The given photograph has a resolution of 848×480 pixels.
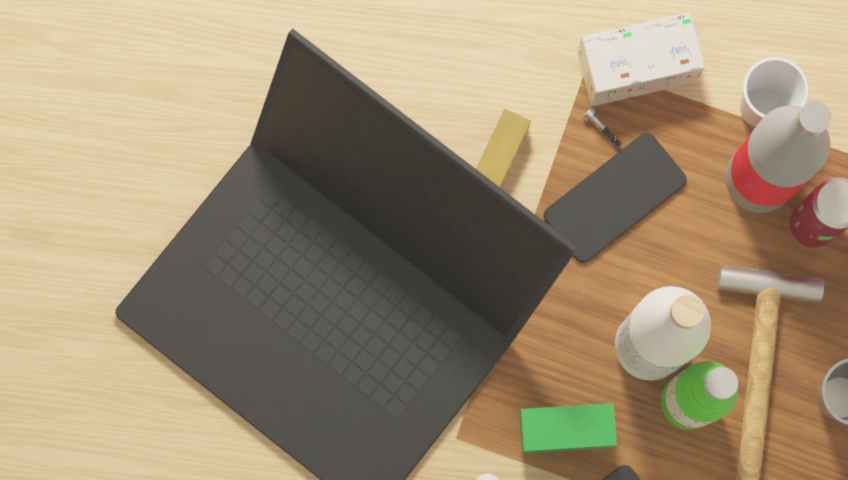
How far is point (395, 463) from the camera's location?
79.88 inches

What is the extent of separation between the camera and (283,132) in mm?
2028

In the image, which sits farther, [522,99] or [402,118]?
[522,99]

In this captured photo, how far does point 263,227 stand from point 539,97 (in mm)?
334

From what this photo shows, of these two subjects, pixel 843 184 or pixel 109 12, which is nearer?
pixel 843 184

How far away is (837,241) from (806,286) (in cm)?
7.2

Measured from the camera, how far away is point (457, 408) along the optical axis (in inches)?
80.24

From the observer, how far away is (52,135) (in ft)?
6.884

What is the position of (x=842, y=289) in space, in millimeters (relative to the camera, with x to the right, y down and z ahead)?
(452, 53, 2071)

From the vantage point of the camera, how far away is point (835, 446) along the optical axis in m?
2.044

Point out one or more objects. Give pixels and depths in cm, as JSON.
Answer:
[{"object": "block", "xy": [567, 428], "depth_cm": 199.6}]

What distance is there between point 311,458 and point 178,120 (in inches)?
15.67

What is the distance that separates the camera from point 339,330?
6.731ft

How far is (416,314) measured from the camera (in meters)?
2.053

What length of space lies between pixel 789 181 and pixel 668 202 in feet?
0.670

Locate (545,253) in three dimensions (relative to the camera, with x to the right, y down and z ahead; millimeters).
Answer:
(120, 13, 1892)

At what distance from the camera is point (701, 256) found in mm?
2076
